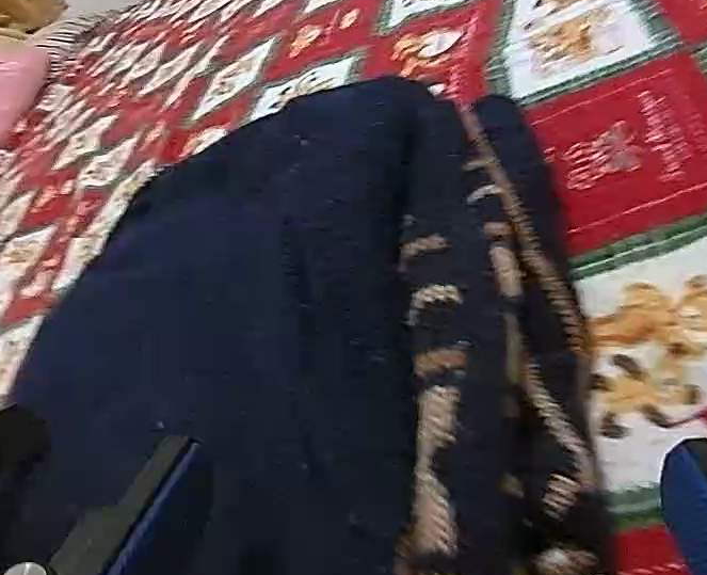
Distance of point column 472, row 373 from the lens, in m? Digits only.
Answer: 0.149
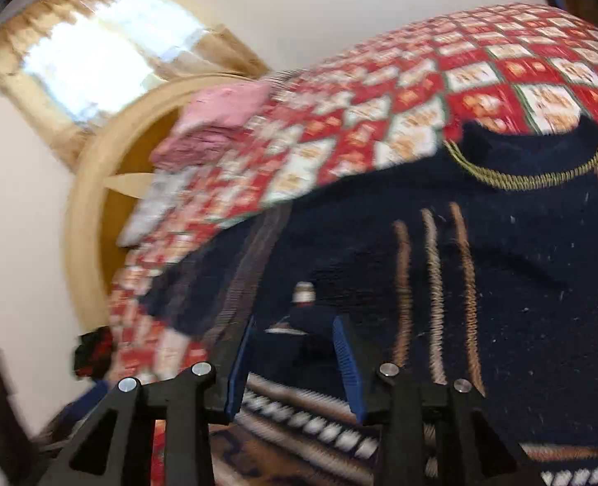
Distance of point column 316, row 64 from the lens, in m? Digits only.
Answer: 1.133
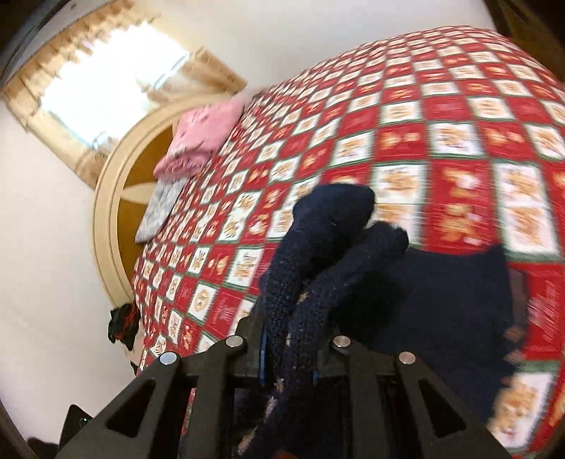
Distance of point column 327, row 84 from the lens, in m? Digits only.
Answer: 0.650
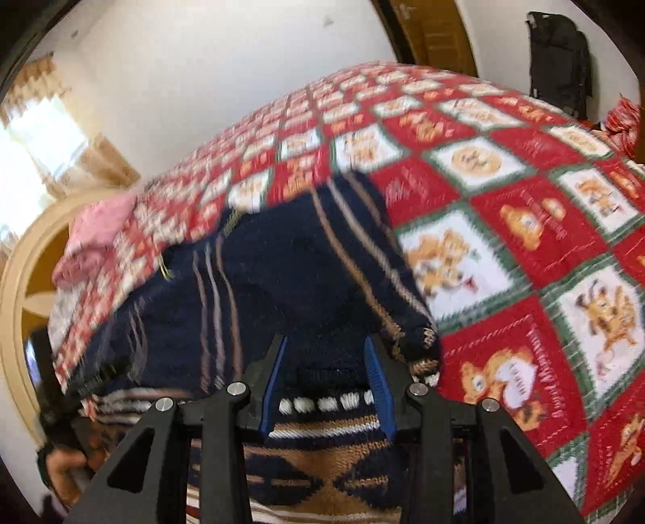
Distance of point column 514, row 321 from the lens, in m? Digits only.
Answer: 0.112
